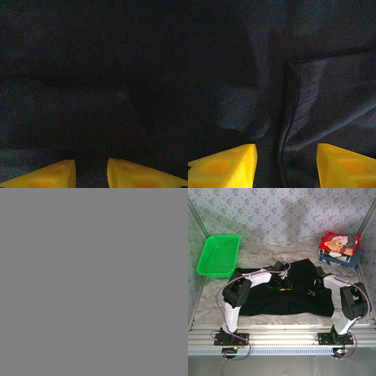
fingertips to the black t-shirt at [90, 53] under 10 centimeters? Write 1 for yes and 0 for no.
1
